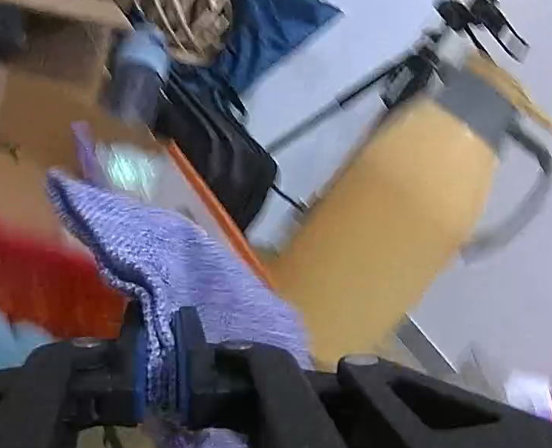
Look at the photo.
[INFO] point x=223, y=11 ↔ point x=431, y=329 distance (centimeters): 181.7
[INFO] camera-nearest of point x=487, y=442 and point x=243, y=93: point x=487, y=442
[INFO] 3D distance between point x=351, y=2 and point x=182, y=51 (centimeters): 54.3
[INFO] depth at point x=351, y=2 (centimeters): 127.8
[INFO] distant one of point x=182, y=51, point x=431, y=329: point x=431, y=329
